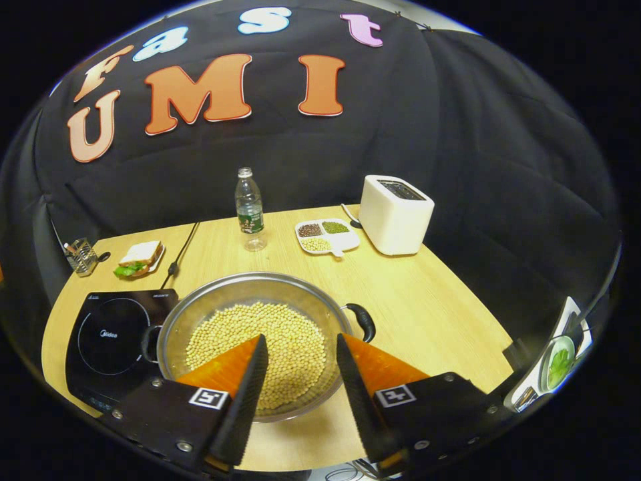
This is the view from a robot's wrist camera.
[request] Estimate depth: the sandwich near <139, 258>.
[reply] Approx. 15.0 inches.
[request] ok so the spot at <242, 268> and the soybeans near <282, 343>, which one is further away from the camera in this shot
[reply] The spot at <242, 268>.
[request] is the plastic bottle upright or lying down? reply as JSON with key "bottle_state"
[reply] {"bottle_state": "upright"}
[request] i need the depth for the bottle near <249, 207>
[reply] Approx. 17.9 inches.
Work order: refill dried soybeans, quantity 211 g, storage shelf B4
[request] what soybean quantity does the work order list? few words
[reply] 211 g of soybeans
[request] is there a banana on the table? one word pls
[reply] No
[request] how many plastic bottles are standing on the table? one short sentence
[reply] There is one plastic bottle on the table.
